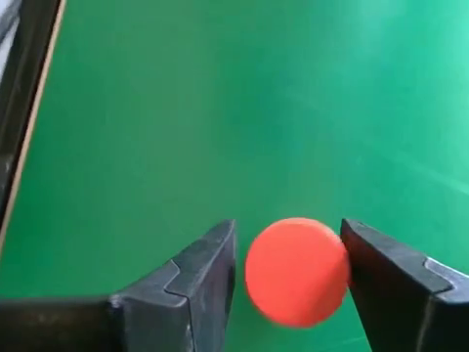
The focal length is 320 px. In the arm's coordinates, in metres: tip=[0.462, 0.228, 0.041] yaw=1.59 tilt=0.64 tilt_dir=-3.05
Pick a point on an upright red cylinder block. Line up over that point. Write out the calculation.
Upright red cylinder block: pixel (296, 271)
Going straight down, the gripper lands at: (293, 231)
Offset right in the picture ≈ 0.000 m
Offset up in the picture ≈ -0.014 m
Picture right, in the arm's axes = (cos(yaw), sin(yaw)) = (cos(1.59), sin(1.59)) = (-0.019, 1.000)
Picture up, in the arm's axes = (-sin(yaw), cos(yaw)) = (-1.000, -0.019)
Move = offset right × picture right + offset up × picture up = 0.000 × (-0.019, 1.000) + (-0.014) × (-1.000, -0.019) = (0.014, 0.000) m
New position = tip + move = (0.462, 0.228) + (0.014, 0.000) = (0.476, 0.228) m
Distance to move = √(0.014² + 0.000²) = 0.014 m
Lined up before moving (within 0.02 m)? 0.014 < 0.02, so yes
